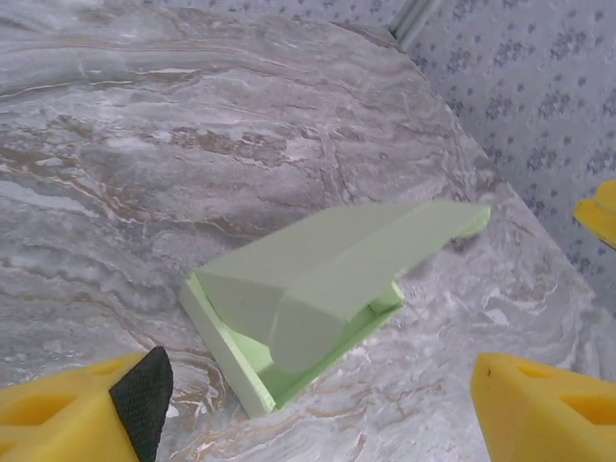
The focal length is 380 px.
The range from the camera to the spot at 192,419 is 0.246 meters.
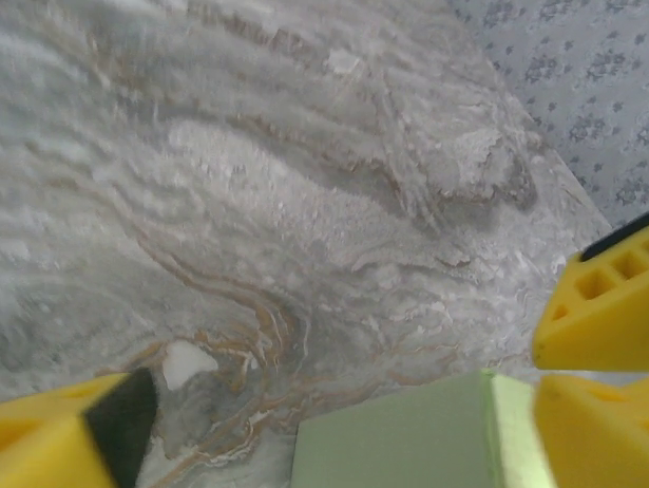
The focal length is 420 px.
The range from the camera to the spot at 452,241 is 0.316 meters.
